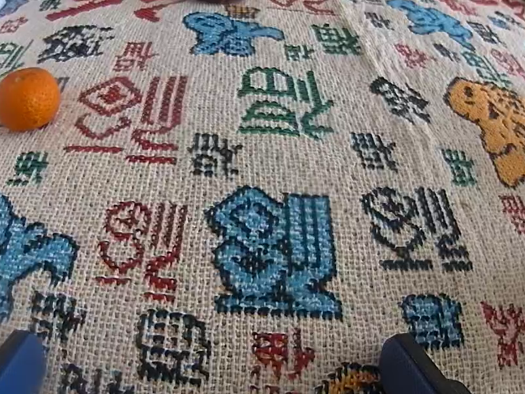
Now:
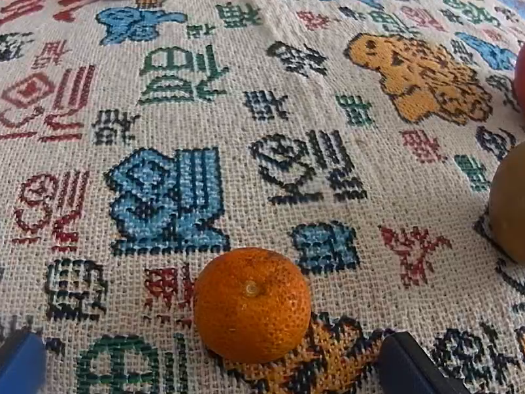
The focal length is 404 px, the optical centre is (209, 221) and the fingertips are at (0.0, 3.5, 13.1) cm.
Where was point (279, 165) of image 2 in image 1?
[390, 225]
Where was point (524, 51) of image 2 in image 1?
out of view
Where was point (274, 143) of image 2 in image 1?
[385, 198]
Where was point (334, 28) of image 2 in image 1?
[432, 68]
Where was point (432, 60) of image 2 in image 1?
[523, 115]
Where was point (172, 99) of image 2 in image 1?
[276, 130]
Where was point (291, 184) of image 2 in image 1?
[402, 248]
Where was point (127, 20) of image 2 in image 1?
[219, 29]
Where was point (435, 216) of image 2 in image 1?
out of view
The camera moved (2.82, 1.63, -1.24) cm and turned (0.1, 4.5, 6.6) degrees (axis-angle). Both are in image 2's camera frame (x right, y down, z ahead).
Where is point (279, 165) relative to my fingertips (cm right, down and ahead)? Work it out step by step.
Match in image 1: (390, 225)
Lens distortion: too large to triangulate
Depth by eye ≈ 15.6 cm
Right of the camera = (x − centre x) × depth / focal length = (279 − 209) × 15.6 / 404 = 2.7 cm
Down from the camera = (y − centre y) × depth / focal length = (165 − 221) × 15.6 / 404 = -2.2 cm
From the fingertips = (right, down, depth) − fingertips = (2.7, -2.2, 15.6) − (0.0, 3.5, 13.1) = (2.7, -5.7, 2.5) cm
Is that point where the fingertips would close? no
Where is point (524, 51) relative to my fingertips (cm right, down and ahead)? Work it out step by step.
Match in image 1: out of view, so can't triangulate
Depth by eye ≈ 16.0 cm
Right of the camera ≈ 17.7 cm
Down from the camera ≈ -9.5 cm
From the fingertips = (right, down, depth) − fingertips = (17.7, -9.5, 16.0) − (0.0, 3.5, 13.1) = (17.7, -13.0, 2.9) cm
Is that point where the fingertips would close? no
